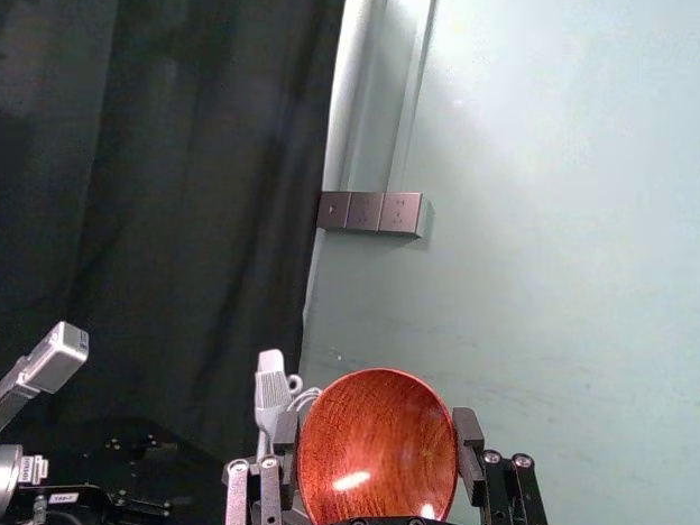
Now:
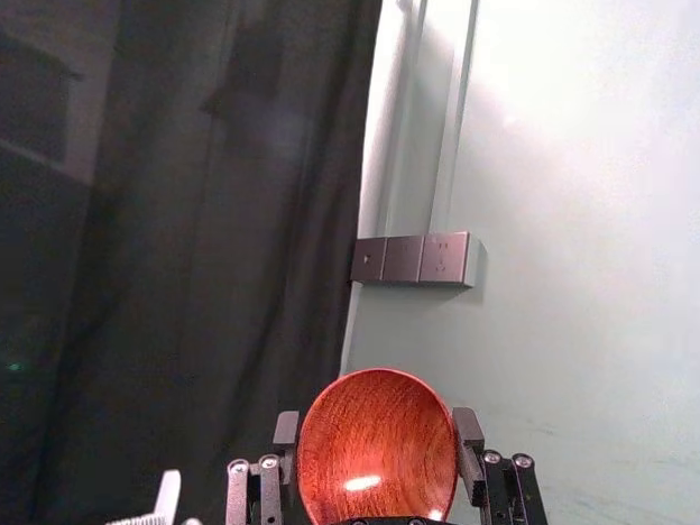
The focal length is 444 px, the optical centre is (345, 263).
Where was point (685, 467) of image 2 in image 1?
[559, 363]
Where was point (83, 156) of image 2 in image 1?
[87, 100]
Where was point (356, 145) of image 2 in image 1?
[323, 104]
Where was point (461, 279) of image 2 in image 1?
[414, 231]
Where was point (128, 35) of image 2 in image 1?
out of view
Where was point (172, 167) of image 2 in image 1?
[165, 115]
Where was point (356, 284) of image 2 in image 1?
[320, 230]
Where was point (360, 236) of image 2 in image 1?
[325, 188]
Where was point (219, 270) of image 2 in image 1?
[204, 213]
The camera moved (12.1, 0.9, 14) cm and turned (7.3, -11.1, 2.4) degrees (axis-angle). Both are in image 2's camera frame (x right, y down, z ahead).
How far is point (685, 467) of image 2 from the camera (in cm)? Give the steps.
Match in image 1: (559, 363)
Lens distortion: small
With the camera's turn undone = (559, 363) rotated by (-7.3, 11.1, -2.4) degrees = (696, 429)
Shift in y = 429 − 467 = -38 px
Pixels from centre = 429 − 263 = 166 px
Depth = (focal length × move down − pixels from centre × move ahead) ÷ shift = (444 × 0.9 − 166 × 14) ÷ (-38) = (399.6 − 2324) ÷ (-38) = -1924.4 ÷ (-38) = 50.6 cm
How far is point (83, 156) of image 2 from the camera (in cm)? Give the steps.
Match in image 1: (87, 100)
Lens distortion: small
With the camera's turn undone = (87, 100) rotated by (-7.3, 11.1, -2.4) degrees = (194, 180)
Shift in x = 194 − 83 = 111 px
Pixels from centre = 194 − 345 = -151 px
Depth = (focal length × move right − pixels from centre × move ahead) ÷ shift = (444 × 12.1 − (-151) × 14) ÷ 111 = (5372.4 − (-2114)) ÷ 111 = 7486.4 ÷ 111 = 67.4 cm
